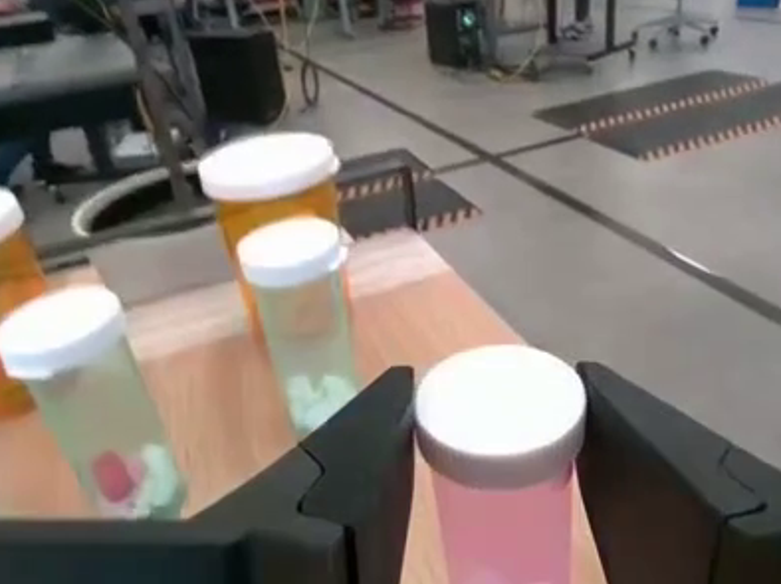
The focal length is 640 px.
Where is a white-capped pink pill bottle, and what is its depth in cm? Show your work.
Location: (498, 408)
Edge pixels: (435, 491), (571, 491)
Apparent span = 571 − 435 = 136 px
Actual span ≈ 2.0 cm
Depth = focal length × actual span / apparent span = 640 × 2.0 / 136 = 9.4 cm
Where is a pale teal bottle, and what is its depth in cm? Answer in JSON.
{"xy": [292, 254], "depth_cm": 16.7}
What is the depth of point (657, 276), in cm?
216.8
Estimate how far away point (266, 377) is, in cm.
21.9
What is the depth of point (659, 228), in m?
2.441
